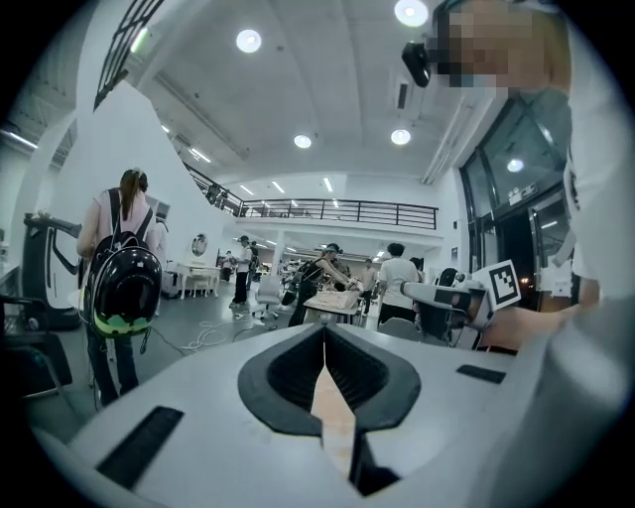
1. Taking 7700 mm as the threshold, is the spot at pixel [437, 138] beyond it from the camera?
no
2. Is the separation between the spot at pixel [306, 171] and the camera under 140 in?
no
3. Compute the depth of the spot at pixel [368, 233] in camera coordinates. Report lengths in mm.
The depth is 4577 mm.
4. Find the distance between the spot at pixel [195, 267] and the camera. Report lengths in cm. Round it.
That's 281 cm.
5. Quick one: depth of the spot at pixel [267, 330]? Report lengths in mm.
Close to 2292 mm.
